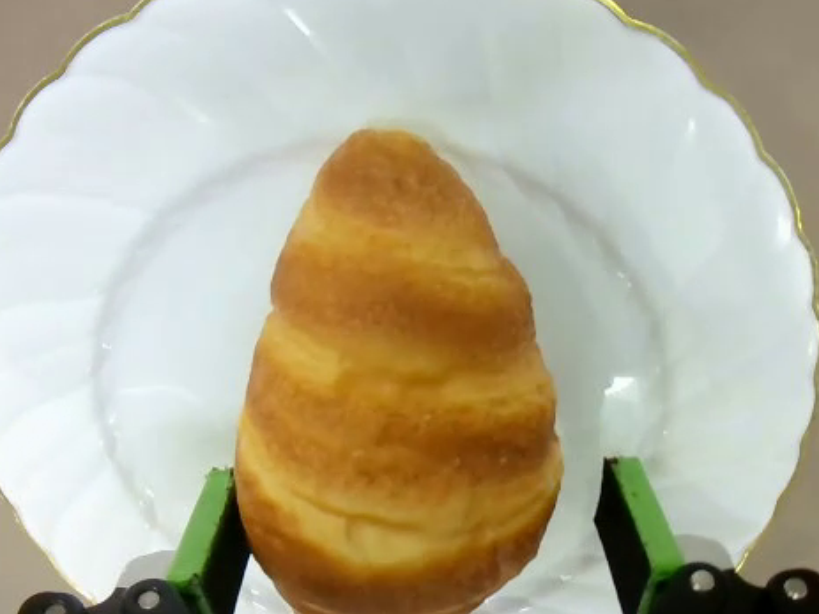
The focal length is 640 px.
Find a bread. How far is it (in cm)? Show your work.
Position in the image: (395, 397)
Edges: (237, 440), (542, 359)
Size in pixels = √((542 − 237)² + (440 − 359)²) = 316 px
Real size ≈ 5.8 cm
Depth = focal length × real size ÷ size in pixels = 640 × 5.8 ÷ 316 = 11.7 cm
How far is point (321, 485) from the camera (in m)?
0.108
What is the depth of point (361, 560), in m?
0.110
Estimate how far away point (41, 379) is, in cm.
14.6
